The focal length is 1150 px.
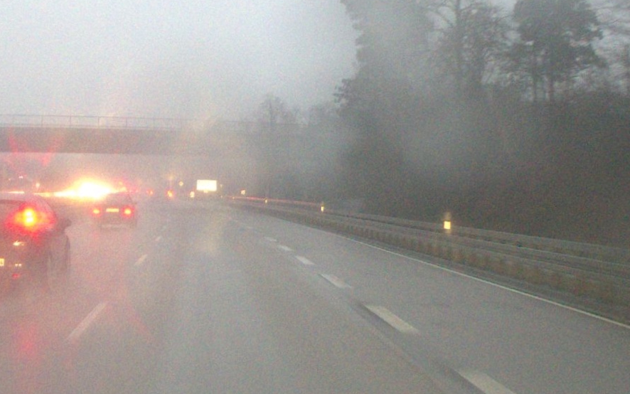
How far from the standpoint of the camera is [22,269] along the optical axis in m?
15.1

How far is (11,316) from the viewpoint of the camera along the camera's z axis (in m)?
14.9

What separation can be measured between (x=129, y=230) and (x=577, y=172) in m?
16.7

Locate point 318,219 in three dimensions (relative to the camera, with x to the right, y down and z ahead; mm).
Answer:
(162, 1078, 58101)

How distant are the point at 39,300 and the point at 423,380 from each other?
23.3ft

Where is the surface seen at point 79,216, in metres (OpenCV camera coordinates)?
(-8.95, 0.70, 43.22)

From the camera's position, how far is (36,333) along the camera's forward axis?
14994 mm

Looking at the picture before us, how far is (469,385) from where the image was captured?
9496mm

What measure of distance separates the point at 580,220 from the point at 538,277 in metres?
15.9

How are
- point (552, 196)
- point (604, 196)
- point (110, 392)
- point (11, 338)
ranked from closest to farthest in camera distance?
point (110, 392) < point (11, 338) < point (604, 196) < point (552, 196)

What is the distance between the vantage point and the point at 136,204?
1717 inches

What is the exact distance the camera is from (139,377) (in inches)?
373

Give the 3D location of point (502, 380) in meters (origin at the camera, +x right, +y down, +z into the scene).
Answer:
(1.55, 1.45, 9.67)

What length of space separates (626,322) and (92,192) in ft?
99.7

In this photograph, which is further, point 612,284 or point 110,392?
point 612,284

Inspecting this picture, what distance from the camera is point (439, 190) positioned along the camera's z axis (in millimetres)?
30468

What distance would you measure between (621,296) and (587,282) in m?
0.66

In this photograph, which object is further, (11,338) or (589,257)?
(589,257)

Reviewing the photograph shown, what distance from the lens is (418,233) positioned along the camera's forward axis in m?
30.5

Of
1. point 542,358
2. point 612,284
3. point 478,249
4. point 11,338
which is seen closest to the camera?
point 542,358

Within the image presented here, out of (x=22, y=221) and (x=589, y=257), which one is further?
(x=589, y=257)

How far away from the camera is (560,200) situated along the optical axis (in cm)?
4127

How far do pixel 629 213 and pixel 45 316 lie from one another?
963 inches
